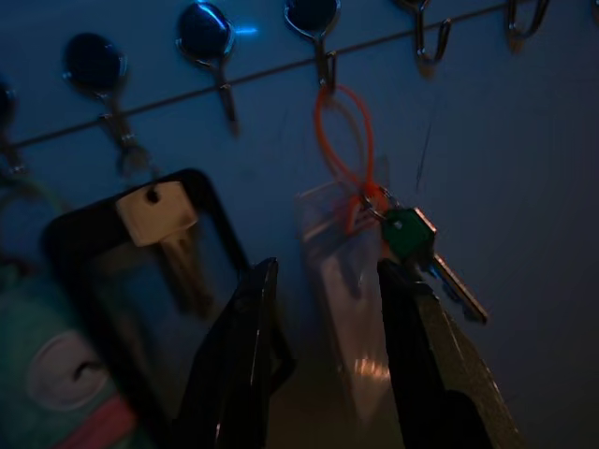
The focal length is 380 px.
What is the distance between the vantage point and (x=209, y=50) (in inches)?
5.35

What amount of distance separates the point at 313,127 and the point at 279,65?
0.092ft

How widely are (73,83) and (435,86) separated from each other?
154 mm

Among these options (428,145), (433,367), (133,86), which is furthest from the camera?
(428,145)

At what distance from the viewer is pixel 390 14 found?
0.532 feet

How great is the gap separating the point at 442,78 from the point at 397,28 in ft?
0.11

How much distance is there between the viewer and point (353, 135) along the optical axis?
166 millimetres

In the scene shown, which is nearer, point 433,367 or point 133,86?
point 433,367

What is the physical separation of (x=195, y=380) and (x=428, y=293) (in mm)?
53

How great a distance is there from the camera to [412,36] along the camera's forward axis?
170mm

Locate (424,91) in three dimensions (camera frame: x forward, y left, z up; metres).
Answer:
(0.178, -0.060, 0.064)

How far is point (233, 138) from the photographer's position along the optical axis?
147 millimetres

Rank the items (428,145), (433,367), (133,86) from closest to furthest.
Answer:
(433,367) < (133,86) < (428,145)

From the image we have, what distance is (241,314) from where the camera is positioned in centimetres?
8.4

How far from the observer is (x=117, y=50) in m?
0.13

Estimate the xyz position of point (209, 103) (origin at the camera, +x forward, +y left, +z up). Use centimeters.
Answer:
(14.2, 3.4, 4.6)

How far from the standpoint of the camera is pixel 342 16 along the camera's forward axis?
15.3 cm

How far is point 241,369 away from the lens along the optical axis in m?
0.07

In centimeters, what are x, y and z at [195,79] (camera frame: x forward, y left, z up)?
(13.8, 3.9, 5.4)

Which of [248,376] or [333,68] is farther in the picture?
[333,68]

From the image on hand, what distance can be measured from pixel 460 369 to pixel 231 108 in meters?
0.12

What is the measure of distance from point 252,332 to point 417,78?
149 mm

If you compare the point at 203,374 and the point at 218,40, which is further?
the point at 218,40
